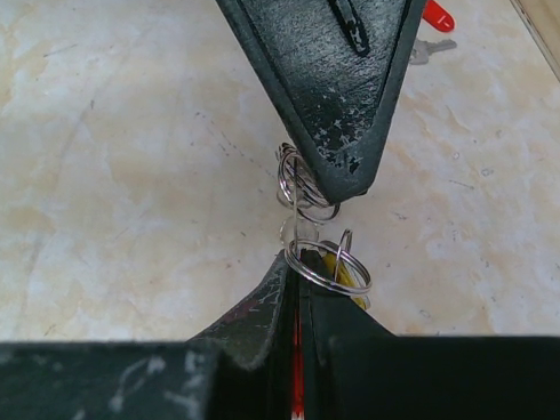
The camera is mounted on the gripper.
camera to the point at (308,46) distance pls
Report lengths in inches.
3.9 in
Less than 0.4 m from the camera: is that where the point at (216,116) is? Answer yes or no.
Yes
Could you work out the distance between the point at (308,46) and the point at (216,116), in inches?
7.3 in
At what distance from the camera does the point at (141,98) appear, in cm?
27.0 cm
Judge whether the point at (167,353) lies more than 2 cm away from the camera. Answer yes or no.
Yes
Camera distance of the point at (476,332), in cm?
25.8 cm
